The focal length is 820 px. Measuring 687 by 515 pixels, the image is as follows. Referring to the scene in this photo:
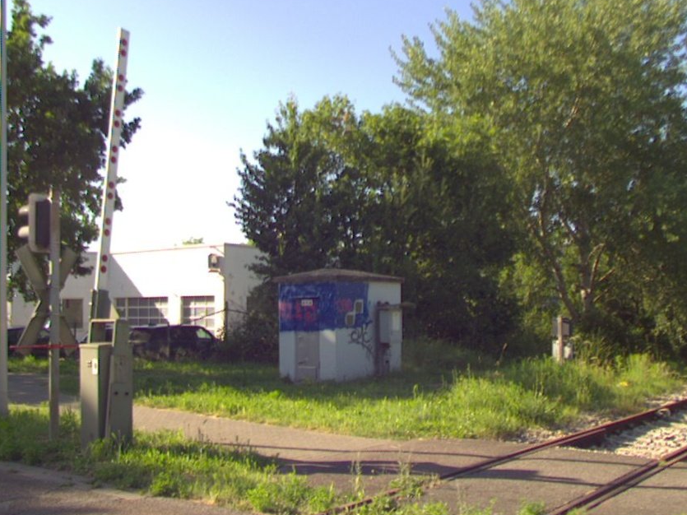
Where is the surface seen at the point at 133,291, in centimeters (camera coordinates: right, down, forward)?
(-1374, 215, 5288)

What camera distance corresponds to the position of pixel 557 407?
44.9 ft

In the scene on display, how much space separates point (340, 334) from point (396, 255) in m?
9.21

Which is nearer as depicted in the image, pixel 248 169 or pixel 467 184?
pixel 248 169

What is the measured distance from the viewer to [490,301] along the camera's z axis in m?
27.0

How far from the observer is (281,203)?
89.6ft

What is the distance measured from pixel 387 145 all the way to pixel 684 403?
1821 centimetres

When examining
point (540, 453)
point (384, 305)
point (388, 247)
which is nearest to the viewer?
point (540, 453)

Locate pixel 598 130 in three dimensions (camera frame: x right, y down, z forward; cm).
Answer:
(961, -464, 3243)

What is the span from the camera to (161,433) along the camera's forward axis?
34.7 ft

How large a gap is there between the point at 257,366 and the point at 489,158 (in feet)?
40.2

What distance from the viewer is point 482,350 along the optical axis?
94.2 ft

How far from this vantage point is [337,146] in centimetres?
2848

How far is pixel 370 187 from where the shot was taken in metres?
29.9

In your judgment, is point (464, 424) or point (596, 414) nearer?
point (464, 424)

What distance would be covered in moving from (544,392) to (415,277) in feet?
37.8

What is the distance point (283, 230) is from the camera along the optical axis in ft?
90.0

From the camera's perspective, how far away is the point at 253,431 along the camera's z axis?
11.0m

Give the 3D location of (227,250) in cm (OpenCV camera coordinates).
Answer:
(-696, -38, 4878)

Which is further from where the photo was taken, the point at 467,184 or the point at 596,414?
the point at 467,184

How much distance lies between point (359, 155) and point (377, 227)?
10.2 feet

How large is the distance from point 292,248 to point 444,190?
17.2ft

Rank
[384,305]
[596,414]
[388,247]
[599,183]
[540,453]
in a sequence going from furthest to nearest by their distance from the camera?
[599,183], [388,247], [384,305], [596,414], [540,453]
